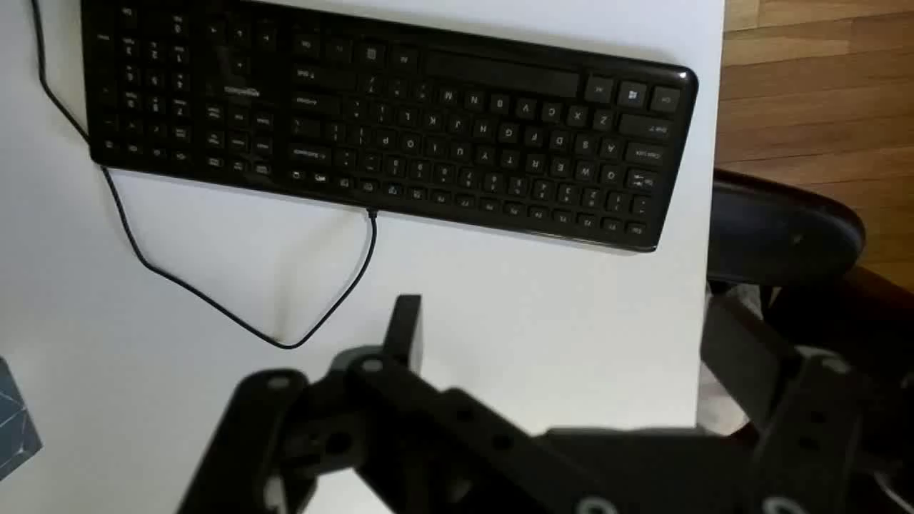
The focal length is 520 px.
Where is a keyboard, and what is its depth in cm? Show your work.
Pixel: (393, 121)
Endpoints: (84, 69), (680, 161)
Span in pixels = sqrt((680 - 84)^2 + (161 - 69)^2) = 603 px
Actual span: about 44.9 cm
Distance = focal length * actual span / span in pixels = 520 * 44.9 / 603 = 38.7 cm
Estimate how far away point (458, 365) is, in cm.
48.4
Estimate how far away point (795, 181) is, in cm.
108.4
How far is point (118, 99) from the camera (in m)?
0.401
